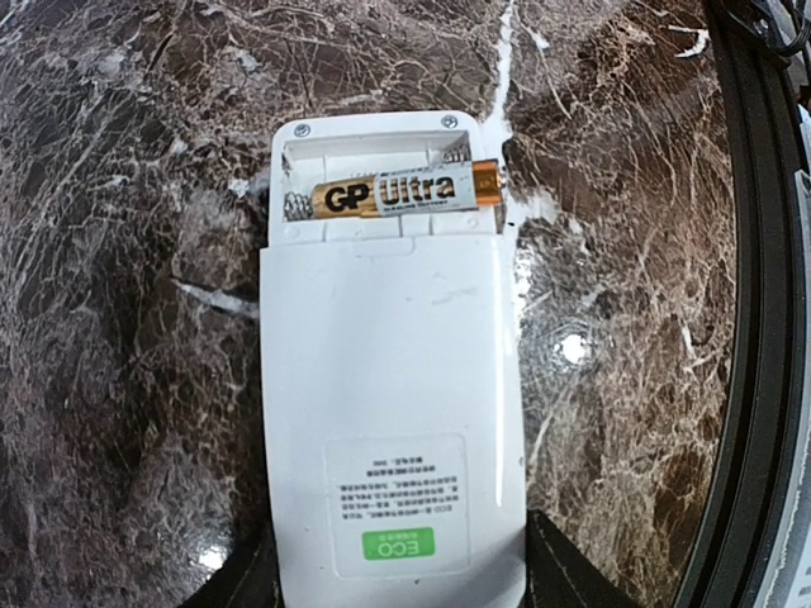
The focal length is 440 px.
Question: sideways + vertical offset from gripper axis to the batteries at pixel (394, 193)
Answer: 0.3 cm to the left; 7.1 cm up

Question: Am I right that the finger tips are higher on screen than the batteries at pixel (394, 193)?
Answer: no

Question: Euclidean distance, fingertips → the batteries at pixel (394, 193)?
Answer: 7.9 cm

